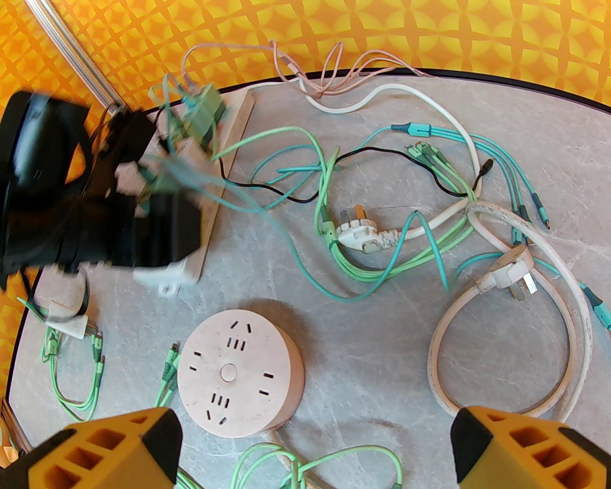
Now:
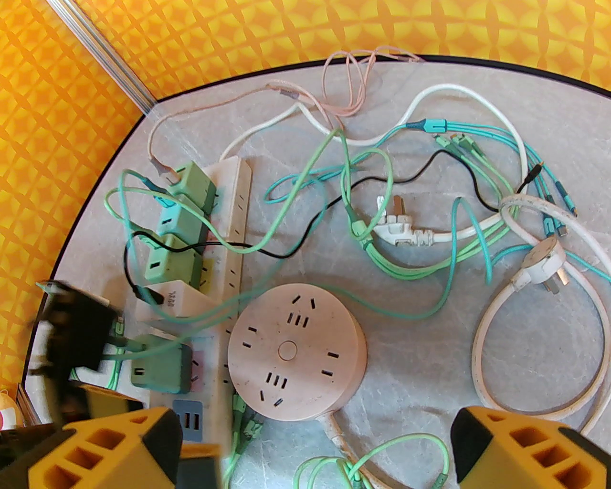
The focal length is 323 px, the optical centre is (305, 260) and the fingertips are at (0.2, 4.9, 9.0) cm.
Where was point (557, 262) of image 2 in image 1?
[523, 268]
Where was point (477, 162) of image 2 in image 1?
[443, 170]
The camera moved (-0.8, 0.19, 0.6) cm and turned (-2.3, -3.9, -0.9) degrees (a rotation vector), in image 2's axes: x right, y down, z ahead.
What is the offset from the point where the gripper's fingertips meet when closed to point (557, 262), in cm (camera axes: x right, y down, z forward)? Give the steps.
Match in image 1: (523, 268)
Lens distortion: small
Corrected for the turn = (523, 268) rotated by (2.3, 3.9, 0.9) degrees = (556, 259)
Shift in y = 259 - 262 = -3 px, too small to triangulate
Depth ~ 16.4 cm
Right of the camera ~ 17.1 cm
Down from the camera ~ 0.1 cm
From the fingertips = (right, down, depth) - fingertips = (17.1, 0.1, 16.4) - (0.2, 4.9, 9.0) = (16.9, -4.8, 7.4) cm
Between the fingers? no
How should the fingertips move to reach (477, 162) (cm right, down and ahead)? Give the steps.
Match in image 1: (443, 170)
Lens distortion: small
Corrected for the turn = (443, 170) rotated by (2.3, 3.9, 0.9) degrees = (473, 155)
Shift in y = 155 - 162 = -7 px, too small to triangulate
Depth ~ 25.7 cm
Right of the camera ~ 16.1 cm
Down from the camera ~ -9.2 cm
From the fingertips = (right, down, depth) - fingertips = (16.1, -9.2, 25.7) - (0.2, 4.9, 9.0) = (15.9, -14.1, 16.7) cm
Between the fingers? no
